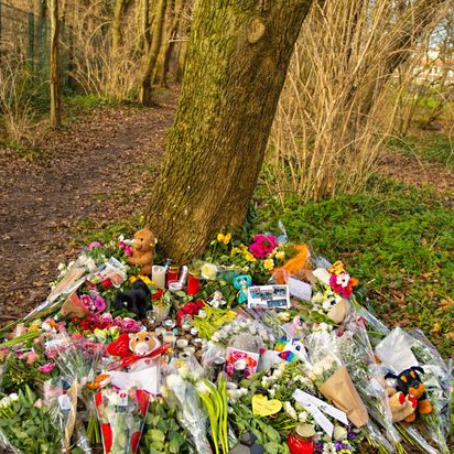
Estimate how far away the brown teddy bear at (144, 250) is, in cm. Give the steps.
Opposite edges: (144, 227), (140, 267)
Physical size ≈ 27.8 cm
Size in the image = √((144 - 140)² + (267 - 227)²) = 40 px
Focal length ≈ 520 px
Depth = focal length · physical size / size in the image = 520 · 27.8 / 40 = 361.4 cm
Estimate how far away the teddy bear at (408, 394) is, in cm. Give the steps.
Opposite edges: (402, 370), (414, 421)
Physical size ≈ 29.5 cm
Size in the image = √((414 - 402)² + (421 - 370)²) = 52 px
Depth = focal length · physical size / size in the image = 520 · 29.5 / 52 = 295.0 cm
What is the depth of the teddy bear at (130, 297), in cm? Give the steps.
Opposite edges: (139, 279), (139, 320)
Physical size ≈ 25.9 cm
Size in the image = 320 - 279 = 41 px
Depth = focal length · physical size / size in the image = 520 · 25.9 / 41 = 328.5 cm
